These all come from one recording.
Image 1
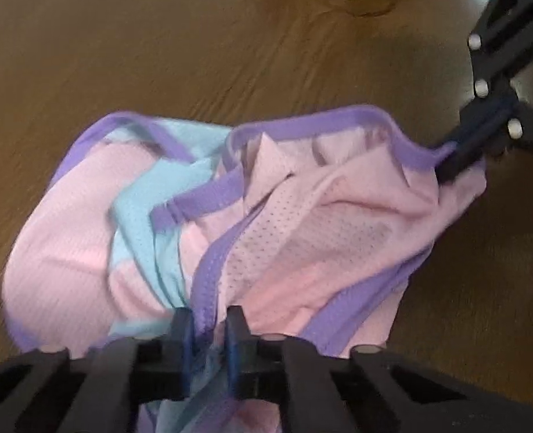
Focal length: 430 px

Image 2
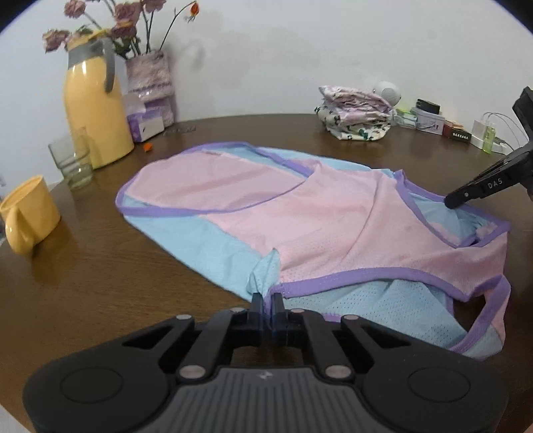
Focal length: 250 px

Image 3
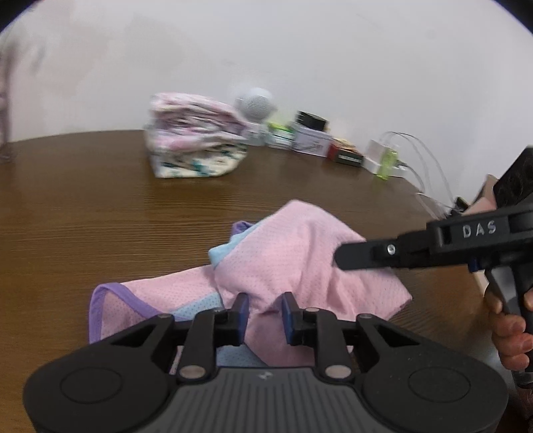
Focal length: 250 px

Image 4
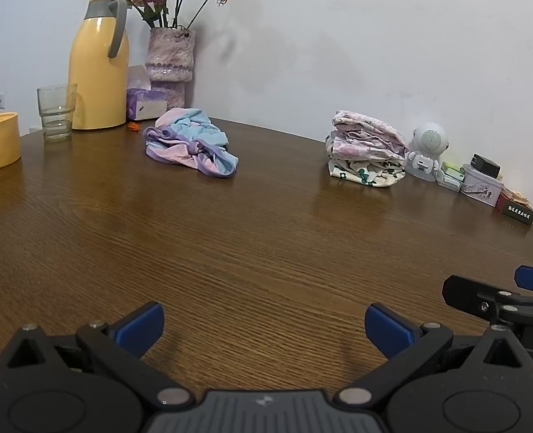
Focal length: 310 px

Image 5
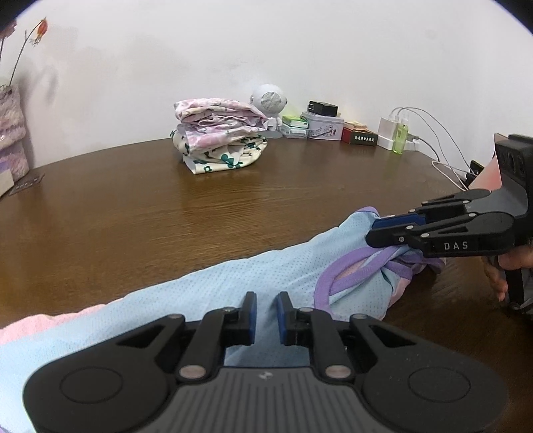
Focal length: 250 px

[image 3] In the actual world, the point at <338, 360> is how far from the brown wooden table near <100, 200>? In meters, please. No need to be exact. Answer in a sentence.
I'd say 0.29 m.
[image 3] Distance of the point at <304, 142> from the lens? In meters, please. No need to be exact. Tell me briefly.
Close to 0.56 m.
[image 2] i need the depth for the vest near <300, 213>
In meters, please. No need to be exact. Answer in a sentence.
Its depth is about 0.26 m.
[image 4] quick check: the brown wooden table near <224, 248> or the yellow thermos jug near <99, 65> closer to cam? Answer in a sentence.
The brown wooden table is closest.
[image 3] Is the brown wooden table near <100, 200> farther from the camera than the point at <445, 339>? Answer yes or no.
Yes
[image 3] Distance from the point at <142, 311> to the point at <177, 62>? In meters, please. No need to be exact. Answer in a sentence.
It comes to 0.52 m.
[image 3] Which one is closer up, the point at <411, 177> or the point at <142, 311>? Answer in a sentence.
Pretty sure it's the point at <142, 311>.
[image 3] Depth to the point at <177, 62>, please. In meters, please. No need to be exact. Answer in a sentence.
The depth is 0.41 m.
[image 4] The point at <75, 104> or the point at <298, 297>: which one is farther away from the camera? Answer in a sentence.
It would be the point at <75, 104>.
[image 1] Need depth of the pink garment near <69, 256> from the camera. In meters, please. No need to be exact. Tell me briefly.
Around 0.18 m.
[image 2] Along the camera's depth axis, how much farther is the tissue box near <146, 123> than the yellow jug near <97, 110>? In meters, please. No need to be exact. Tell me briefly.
Roughly 0.16 m.
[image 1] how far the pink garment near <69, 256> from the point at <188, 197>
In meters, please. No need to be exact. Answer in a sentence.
It comes to 0.06 m.
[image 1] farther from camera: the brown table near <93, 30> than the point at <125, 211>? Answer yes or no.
Yes
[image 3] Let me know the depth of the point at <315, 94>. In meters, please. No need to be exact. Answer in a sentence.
It's about 0.55 m away.
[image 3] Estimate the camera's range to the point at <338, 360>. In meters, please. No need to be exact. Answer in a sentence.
It's about 0.06 m away.
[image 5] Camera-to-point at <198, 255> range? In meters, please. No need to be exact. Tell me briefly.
Around 0.22 m.
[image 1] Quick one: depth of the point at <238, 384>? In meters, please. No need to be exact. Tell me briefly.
Depth: 0.10 m.
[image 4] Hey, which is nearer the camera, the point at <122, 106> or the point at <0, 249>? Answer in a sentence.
Pretty sure it's the point at <0, 249>.
